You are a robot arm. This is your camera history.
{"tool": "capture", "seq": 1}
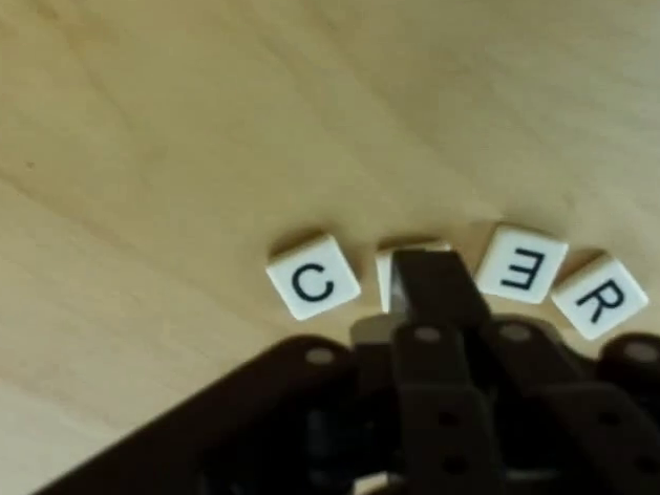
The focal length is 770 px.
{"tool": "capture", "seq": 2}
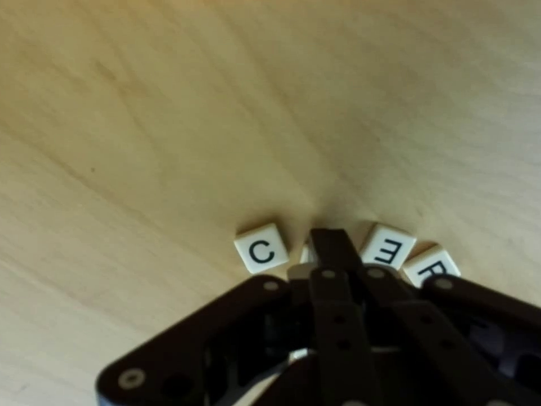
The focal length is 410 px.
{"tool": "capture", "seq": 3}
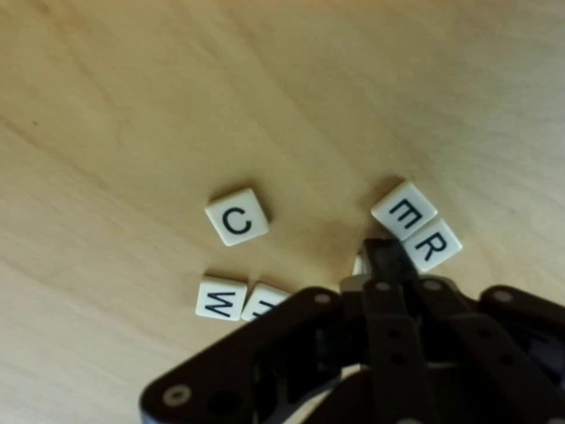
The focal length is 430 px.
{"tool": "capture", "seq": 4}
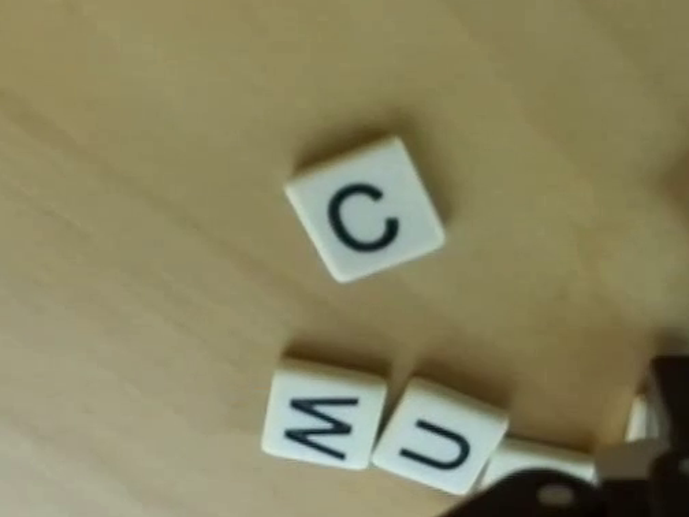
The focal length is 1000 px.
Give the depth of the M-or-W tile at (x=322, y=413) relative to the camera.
0.172 m
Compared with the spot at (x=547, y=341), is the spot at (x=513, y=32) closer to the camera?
yes
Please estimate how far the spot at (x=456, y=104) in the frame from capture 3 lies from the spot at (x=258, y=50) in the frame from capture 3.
0.068 m
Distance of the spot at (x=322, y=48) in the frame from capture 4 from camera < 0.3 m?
yes
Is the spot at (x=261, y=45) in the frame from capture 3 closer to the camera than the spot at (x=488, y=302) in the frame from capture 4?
yes
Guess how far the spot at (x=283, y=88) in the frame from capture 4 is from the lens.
0.149 m
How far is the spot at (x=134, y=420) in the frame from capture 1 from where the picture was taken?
0.217 m
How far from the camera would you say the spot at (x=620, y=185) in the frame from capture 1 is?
0.191 m
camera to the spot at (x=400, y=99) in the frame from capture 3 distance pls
0.143 m
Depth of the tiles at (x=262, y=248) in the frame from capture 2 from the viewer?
0.172 m
